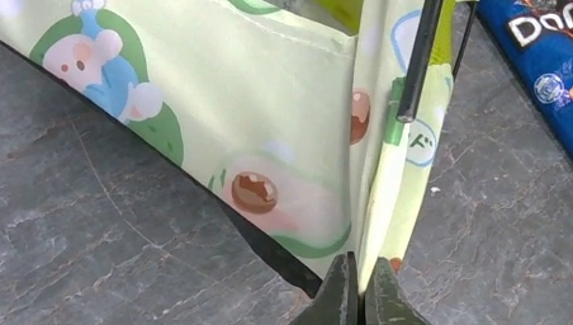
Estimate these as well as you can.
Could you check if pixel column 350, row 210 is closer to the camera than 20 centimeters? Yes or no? yes
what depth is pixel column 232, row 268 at 37.4 centimeters
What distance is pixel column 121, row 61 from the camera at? 17.1 centimeters
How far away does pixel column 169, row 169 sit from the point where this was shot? 40.9 centimeters
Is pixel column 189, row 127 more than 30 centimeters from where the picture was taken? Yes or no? no
